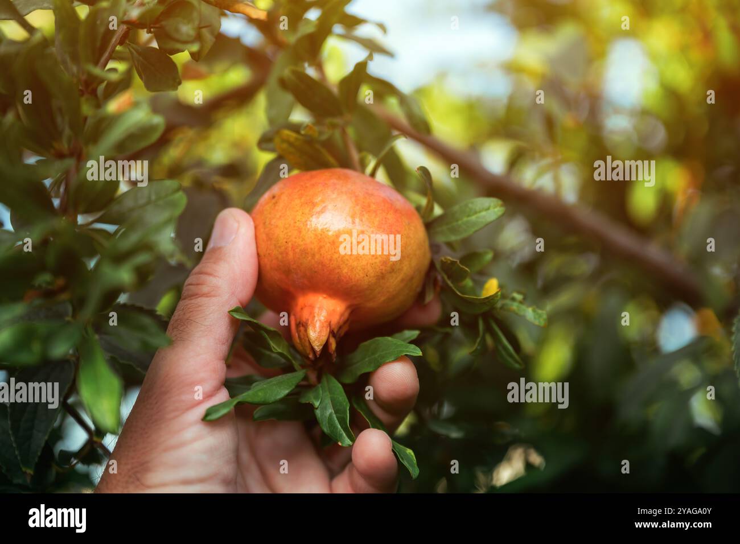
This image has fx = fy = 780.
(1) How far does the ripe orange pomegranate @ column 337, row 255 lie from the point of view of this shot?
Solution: Approximately 294 mm.
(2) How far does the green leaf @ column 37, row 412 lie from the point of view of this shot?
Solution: Approximately 298 mm.
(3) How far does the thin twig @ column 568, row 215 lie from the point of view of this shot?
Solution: Approximately 496 mm.
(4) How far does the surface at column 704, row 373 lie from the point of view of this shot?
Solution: Approximately 448 mm.
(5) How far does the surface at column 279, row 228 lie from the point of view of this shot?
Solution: Approximately 304 mm.
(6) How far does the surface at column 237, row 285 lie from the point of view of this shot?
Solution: Approximately 316 mm.
